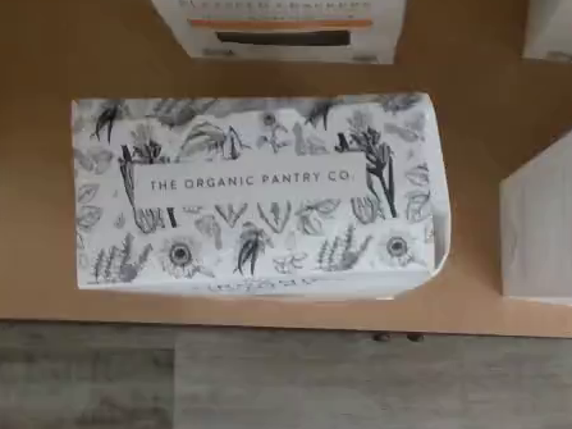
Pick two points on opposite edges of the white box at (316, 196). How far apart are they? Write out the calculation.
Physical size: about 12.2 cm
Opposite edges: (76, 201), (447, 194)
Size in the image = sqrt((447 - 76)^2 + (201 - 194)^2) = 371 px
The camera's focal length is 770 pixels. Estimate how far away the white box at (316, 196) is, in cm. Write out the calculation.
Distance from the camera = focal length * physical size / size in the image = 770 * 12.2 / 371 = 25.3 cm
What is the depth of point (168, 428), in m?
0.500
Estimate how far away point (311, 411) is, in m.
0.496
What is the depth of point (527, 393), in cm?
48.8
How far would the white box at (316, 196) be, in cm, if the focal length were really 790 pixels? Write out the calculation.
Distance from the camera = focal length * physical size / size in the image = 790 * 12.2 / 371 = 26.0 cm
